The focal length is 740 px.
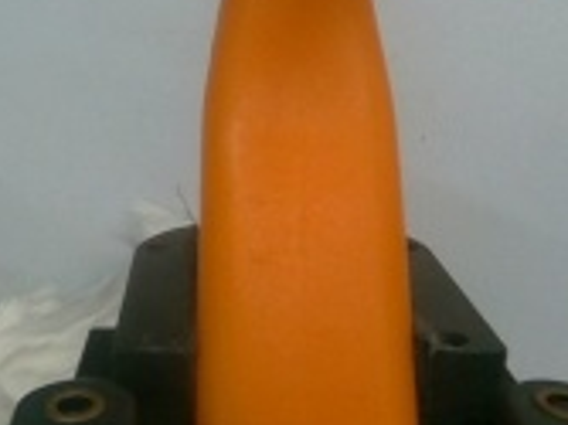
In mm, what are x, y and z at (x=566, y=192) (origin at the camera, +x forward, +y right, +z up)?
(213, 77, 5)

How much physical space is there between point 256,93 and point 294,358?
3.2 centimetres

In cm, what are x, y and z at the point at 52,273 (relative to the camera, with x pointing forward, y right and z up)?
(20.2, -6.5, -1.7)

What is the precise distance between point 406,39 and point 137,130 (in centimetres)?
9.2

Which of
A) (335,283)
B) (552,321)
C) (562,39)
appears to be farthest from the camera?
(562,39)

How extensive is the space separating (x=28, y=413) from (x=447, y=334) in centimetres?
4.5

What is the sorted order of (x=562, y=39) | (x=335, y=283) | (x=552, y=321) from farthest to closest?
(x=562, y=39)
(x=552, y=321)
(x=335, y=283)

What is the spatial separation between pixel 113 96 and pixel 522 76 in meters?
0.128

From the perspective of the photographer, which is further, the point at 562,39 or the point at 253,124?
the point at 562,39

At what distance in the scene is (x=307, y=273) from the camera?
0.262 ft

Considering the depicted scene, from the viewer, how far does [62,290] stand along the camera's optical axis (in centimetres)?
19.7

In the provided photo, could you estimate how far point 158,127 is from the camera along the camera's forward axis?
231mm

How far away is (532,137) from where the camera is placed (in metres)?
0.224

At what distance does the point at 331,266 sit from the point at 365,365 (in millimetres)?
11

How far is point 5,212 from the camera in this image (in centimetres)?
21.4

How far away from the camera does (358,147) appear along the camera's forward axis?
86mm

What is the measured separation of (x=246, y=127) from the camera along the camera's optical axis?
3.43 inches

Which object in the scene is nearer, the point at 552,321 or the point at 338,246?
the point at 338,246

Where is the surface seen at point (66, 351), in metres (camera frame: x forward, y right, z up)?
(0.172, -0.052, -0.034)

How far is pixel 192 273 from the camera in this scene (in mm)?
93

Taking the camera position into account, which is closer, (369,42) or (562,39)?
(369,42)

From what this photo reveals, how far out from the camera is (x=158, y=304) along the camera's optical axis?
86 millimetres

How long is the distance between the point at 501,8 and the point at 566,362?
12.3cm
